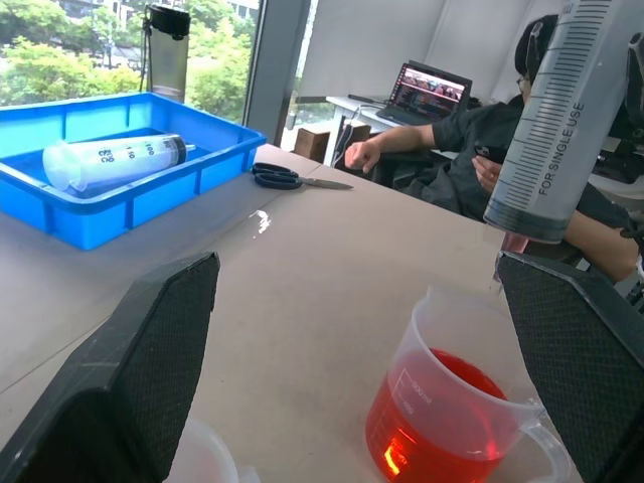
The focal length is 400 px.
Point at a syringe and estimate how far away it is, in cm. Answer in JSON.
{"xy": [580, 85], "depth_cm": 18.3}
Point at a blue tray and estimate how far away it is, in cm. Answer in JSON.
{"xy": [95, 218], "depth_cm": 36.7}
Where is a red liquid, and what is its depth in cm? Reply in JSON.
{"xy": [408, 458], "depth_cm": 24.4}
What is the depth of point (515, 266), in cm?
9.4
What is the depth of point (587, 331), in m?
0.07
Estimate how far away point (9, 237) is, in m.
0.36
